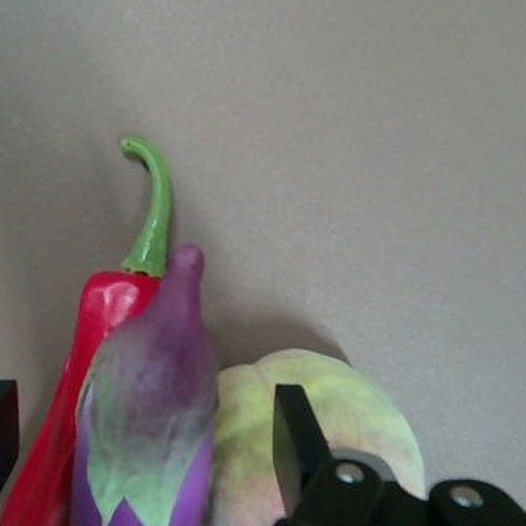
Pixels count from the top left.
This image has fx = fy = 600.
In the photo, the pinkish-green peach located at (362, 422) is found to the right of the gripper.
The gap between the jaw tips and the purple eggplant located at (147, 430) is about 3.3 cm.
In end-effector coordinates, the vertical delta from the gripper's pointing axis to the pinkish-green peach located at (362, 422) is 0.4 cm up.
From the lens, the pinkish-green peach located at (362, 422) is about 16.0 cm away.
